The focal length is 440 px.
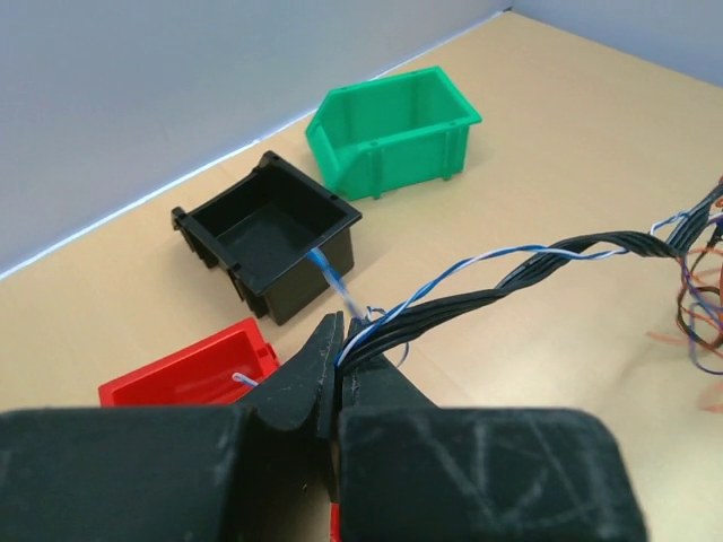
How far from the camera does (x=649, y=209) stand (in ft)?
1.587

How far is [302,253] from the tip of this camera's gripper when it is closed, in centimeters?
23.0

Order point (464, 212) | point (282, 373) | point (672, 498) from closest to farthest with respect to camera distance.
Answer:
point (282, 373), point (672, 498), point (464, 212)

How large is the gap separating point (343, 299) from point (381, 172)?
5.92 inches

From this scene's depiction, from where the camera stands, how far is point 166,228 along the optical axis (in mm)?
510

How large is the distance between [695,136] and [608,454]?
2.234 ft

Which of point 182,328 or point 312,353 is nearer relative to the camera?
point 312,353

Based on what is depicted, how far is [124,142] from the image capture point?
491 mm

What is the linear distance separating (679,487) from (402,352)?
0.228 metres

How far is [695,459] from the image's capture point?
1.088 feet

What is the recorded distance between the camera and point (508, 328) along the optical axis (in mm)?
408

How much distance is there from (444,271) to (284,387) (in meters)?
0.377

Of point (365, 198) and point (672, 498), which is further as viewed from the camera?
point (365, 198)

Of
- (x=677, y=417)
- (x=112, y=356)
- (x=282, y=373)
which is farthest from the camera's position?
(x=112, y=356)

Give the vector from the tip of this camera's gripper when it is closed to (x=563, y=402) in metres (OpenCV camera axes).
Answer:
(0.170, 0.088, 0.214)

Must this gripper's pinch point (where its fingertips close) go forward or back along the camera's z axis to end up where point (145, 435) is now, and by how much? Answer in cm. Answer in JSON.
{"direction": "back", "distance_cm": 11.7}

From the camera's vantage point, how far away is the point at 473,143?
1.860 ft

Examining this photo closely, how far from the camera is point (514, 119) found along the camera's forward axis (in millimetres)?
593

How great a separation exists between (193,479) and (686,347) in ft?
1.523

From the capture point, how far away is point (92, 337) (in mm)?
427

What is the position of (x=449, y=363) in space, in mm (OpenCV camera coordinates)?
(74, 76, 390)

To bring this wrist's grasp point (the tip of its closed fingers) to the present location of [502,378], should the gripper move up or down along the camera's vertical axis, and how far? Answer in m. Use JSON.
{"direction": "down", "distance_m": 0.071}

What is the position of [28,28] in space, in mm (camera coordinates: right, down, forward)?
(-289, -214, 378)

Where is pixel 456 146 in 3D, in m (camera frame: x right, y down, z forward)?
(0.103, -0.146, 0.492)

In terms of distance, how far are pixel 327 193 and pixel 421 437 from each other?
1.292 ft

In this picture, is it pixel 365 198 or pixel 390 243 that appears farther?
pixel 365 198

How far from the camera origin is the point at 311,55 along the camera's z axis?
58.6 centimetres
